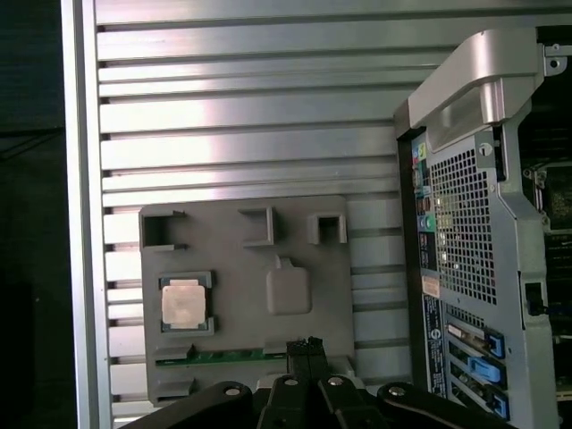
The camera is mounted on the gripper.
> Pixel column 93, row 79 farther than pixel column 486, row 356 by in m? A rough figure will do. Number only.
0.13
> Could you figure out which of pixel column 273, row 404 and pixel column 492, row 112 is farther away?
pixel column 492, row 112
> So which is further, pixel column 430, row 46 or pixel column 55, row 247?
pixel column 55, row 247
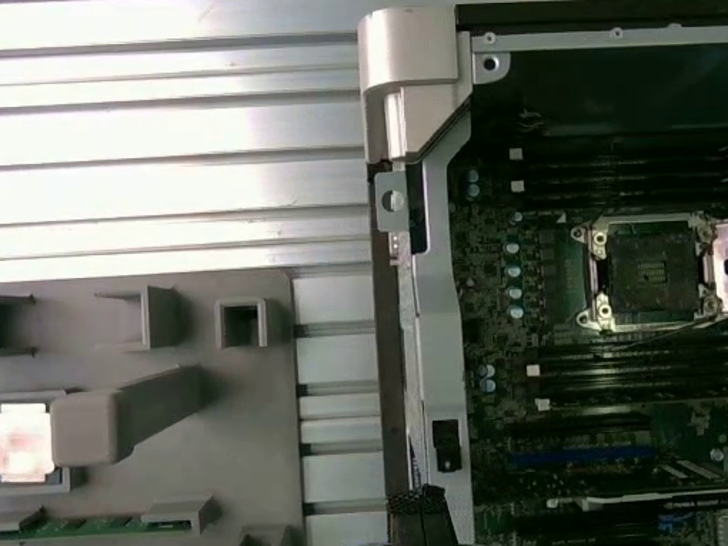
> Pixel column 173, row 389 farther than pixel column 87, row 446 by in m? A rough figure will do. Number only.
0.09
